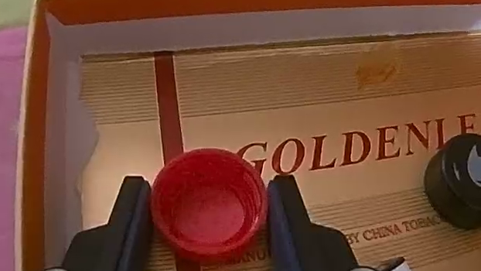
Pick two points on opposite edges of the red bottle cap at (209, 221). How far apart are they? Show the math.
Real size ≈ 3.0 cm
Edges: (209, 148), (209, 263)
Apparent size = 263 - 148 = 115 px
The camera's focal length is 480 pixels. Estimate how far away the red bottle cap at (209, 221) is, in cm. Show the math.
Distance from the camera = focal length × real size / apparent size = 480 × 3.0 / 115 = 12.5 cm
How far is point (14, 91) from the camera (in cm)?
15.0
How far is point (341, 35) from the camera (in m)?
0.164
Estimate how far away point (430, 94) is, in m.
0.158
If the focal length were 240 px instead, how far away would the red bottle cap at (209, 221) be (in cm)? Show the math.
Distance from the camera = focal length × real size / apparent size = 240 × 3.0 / 115 = 6.3 cm
